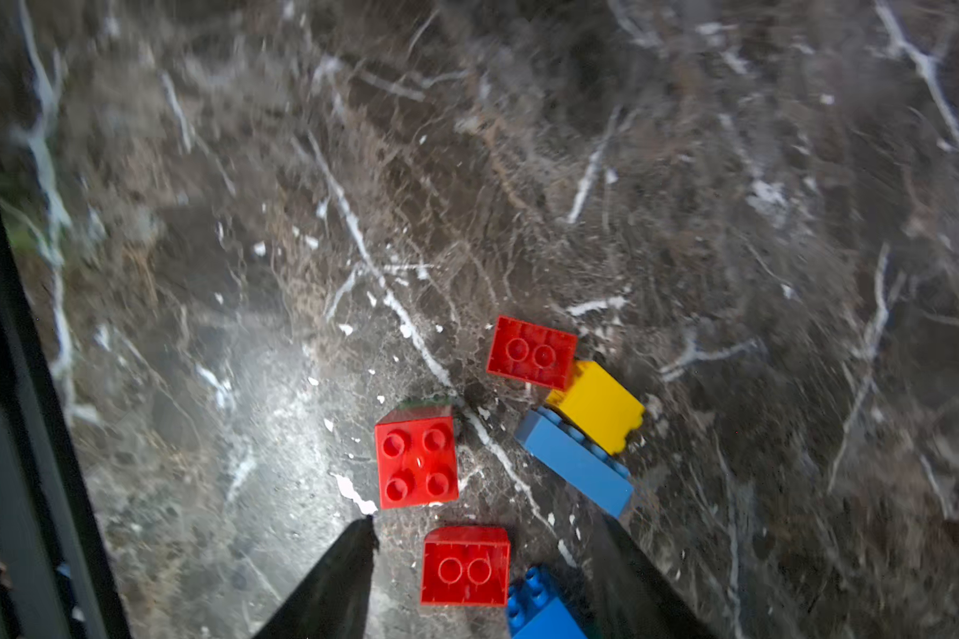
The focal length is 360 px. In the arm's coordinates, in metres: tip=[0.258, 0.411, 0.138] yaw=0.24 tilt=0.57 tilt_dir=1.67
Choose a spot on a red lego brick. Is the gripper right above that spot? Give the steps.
Red lego brick: pixel (465, 574)
Where the gripper would land: (459, 440)
Gap right in the picture ~ 0.004 m
Gap up in the picture ~ -0.065 m
Picture right, in the arm's axes = (cos(yaw), sin(yaw)) = (cos(0.24), sin(0.24)) = (0.971, 0.238)
Picture up, in the arm's axes = (-sin(yaw), cos(yaw)) = (-0.238, 0.971)
Move = gap right * picture right + gap up * picture up = 0.004 * (0.971, 0.238) + (-0.065) * (-0.238, 0.971) = (0.019, -0.062) m
Target = tip + move = (0.258, 0.411) + (0.019, -0.062) = (0.277, 0.349) m
Length of the move = sqrt(0.019**2 + (-0.062)**2) = 0.065 m
Lined up (within 0.02 m)? 0.065 >= 0.02, so no
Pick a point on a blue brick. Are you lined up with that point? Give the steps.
Blue brick: pixel (547, 436)
Where the gripper would land: (459, 440)
Gap right in the picture ~ 0.047 m
Gap up in the picture ~ 0.008 m
Picture right, in the arm's axes = (cos(yaw), sin(yaw)) = (cos(0.24), sin(0.24)) = (0.971, 0.238)
Picture up, in the arm's axes = (-sin(yaw), cos(yaw)) = (-0.238, 0.971)
Move = gap right * picture right + gap up * picture up = 0.047 * (0.971, 0.238) + 0.008 * (-0.238, 0.971) = (0.044, 0.019) m
Target = tip + move = (0.258, 0.411) + (0.044, 0.019) = (0.302, 0.430) m
Length of the move = sqrt(0.044**2 + 0.019**2) = 0.048 m
Lined up (within 0.02 m)? 0.048 >= 0.02, so no
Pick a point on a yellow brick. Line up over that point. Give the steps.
Yellow brick: pixel (597, 405)
Where the gripper would land: (459, 440)
Gap right in the picture ~ 0.076 m
Gap up in the picture ~ 0.023 m
Picture right, in the arm's axes = (cos(yaw), sin(yaw)) = (cos(0.24), sin(0.24)) = (0.971, 0.238)
Picture up, in the arm's axes = (-sin(yaw), cos(yaw)) = (-0.238, 0.971)
Move = gap right * picture right + gap up * picture up = 0.076 * (0.971, 0.238) + 0.023 * (-0.238, 0.971) = (0.068, 0.040) m
Target = tip + move = (0.258, 0.411) + (0.068, 0.040) = (0.326, 0.451) m
Length of the move = sqrt(0.068**2 + 0.040**2) = 0.079 m
Lined up before the move (within 0.02 m)? 0.079 >= 0.02, so no
